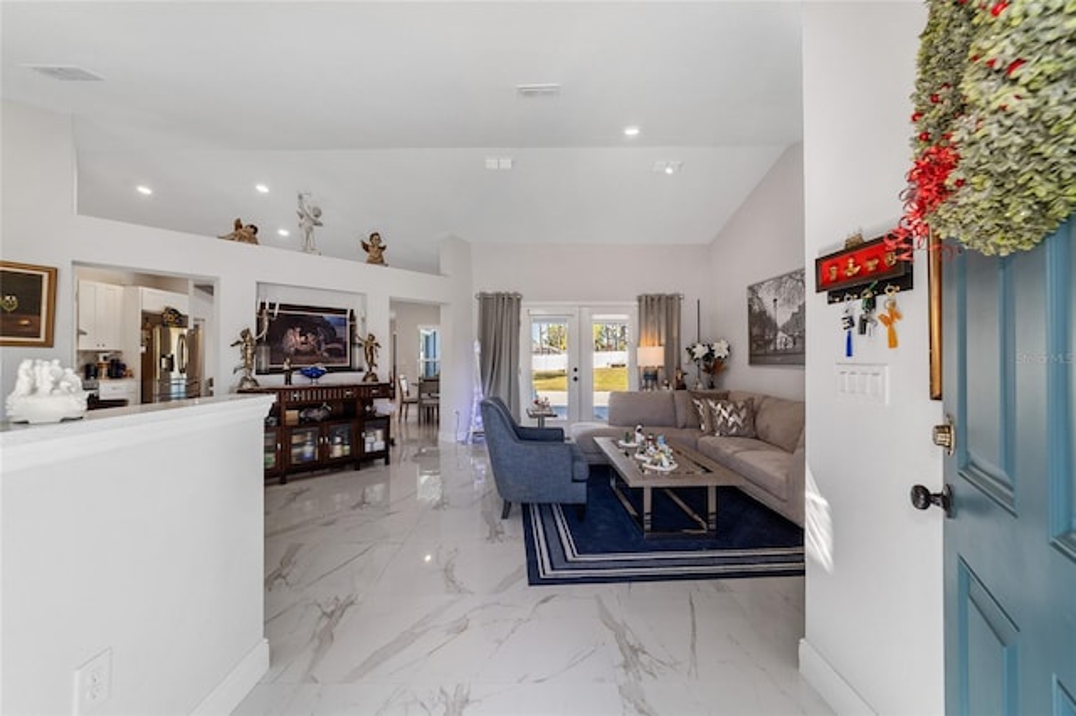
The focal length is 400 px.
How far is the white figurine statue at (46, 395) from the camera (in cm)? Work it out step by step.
Opposite edges: (6, 398), (87, 398)
True span ≈ 21.5 cm
Span in the image = 87 - 6 = 81 px
Distance = focal length × true span / span in the image = 400 × 21.5 / 81 = 106.2 cm
